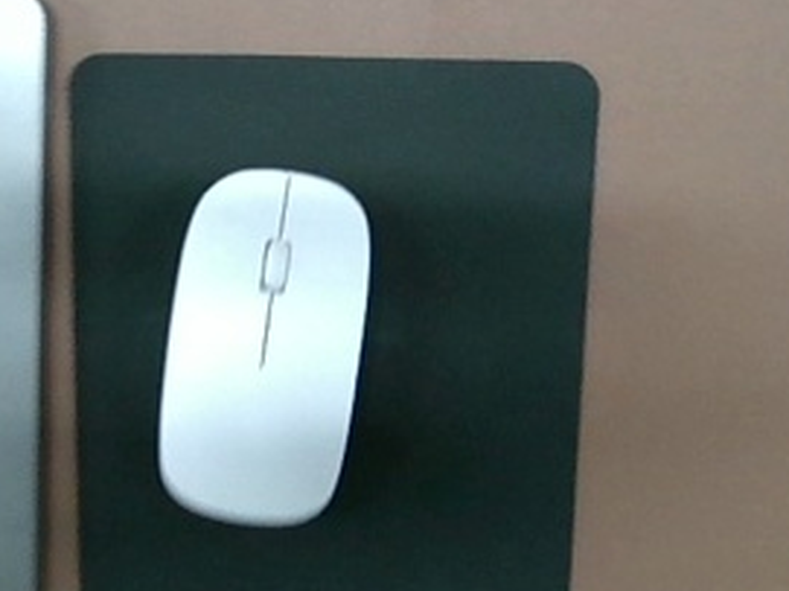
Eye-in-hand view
**Question:** In this image, is the white mouse narrower than 4 in? Answer yes or no.
**Answer:** yes

**Question:** How long is the white mouse physically?
**Answer:** 4.5 in

**Question:** The white mouse is how far from the camera?
**Answer:** 13.8 in

